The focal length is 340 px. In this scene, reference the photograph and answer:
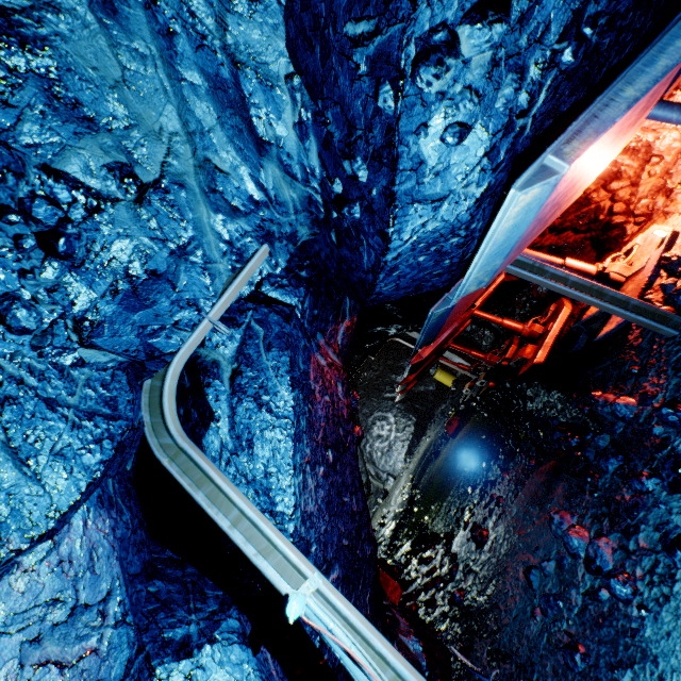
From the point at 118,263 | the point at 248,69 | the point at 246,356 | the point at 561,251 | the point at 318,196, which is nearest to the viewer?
the point at 248,69

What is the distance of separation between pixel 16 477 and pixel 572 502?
4634 mm

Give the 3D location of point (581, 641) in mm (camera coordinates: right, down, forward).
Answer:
(1826, 2278, 2580)

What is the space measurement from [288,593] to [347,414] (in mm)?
1908

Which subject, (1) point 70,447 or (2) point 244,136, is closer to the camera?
(1) point 70,447

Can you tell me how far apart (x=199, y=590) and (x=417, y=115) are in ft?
10.3

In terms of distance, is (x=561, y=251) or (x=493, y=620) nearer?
(x=493, y=620)

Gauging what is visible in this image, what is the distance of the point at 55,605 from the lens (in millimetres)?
1603

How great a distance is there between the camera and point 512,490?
512 cm

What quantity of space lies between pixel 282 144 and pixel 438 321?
3441 mm

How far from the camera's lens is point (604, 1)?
160 cm

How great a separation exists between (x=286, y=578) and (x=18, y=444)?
1.60 metres

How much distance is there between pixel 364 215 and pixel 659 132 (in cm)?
579

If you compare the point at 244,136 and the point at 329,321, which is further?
the point at 329,321

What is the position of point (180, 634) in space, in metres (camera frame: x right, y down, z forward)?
(-0.92, 1.69, 1.96)

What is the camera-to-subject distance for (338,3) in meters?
1.44

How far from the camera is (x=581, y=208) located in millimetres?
6793

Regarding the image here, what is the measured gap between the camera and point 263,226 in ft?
8.57

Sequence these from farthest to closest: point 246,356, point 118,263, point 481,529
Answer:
point 481,529, point 246,356, point 118,263

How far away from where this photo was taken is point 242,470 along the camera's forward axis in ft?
8.21

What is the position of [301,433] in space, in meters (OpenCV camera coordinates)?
(-0.32, 0.76, 2.79)

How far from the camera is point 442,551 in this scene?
6348mm

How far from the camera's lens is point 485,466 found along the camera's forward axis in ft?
23.7
